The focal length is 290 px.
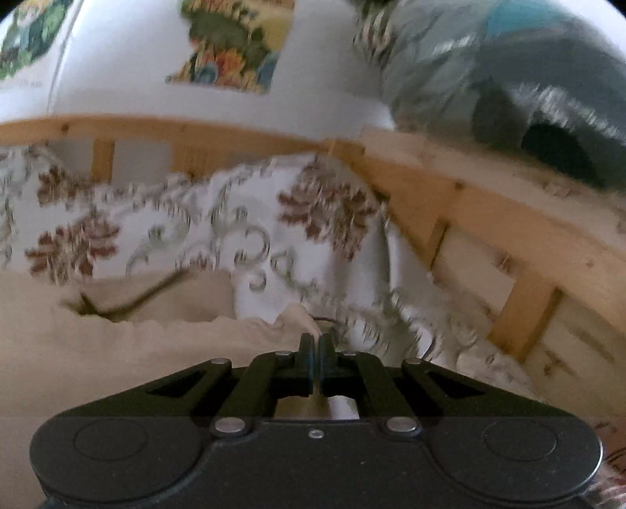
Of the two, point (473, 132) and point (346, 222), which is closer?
point (473, 132)

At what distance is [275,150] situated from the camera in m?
0.572

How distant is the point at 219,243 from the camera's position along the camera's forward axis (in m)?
0.353

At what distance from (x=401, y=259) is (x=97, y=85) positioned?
72.0 centimetres

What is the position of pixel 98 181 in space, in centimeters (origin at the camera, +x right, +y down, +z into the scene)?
(-44.3, -17.9, 45.1)

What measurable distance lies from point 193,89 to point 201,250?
1.388 feet

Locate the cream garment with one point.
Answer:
(117, 345)

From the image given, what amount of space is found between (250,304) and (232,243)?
10.7 cm

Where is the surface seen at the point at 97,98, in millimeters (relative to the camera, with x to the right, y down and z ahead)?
(-492, -384, 430)

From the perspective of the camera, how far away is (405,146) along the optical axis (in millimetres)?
473

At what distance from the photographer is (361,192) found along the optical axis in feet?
1.519

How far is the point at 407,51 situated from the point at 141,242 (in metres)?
0.441

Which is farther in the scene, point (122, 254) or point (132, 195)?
point (132, 195)

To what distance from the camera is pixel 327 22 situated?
1.681 ft

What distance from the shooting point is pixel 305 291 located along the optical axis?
30.6cm

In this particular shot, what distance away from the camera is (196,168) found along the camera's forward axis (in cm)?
53.5

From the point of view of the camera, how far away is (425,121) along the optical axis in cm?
35.8

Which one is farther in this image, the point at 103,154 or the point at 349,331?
the point at 103,154
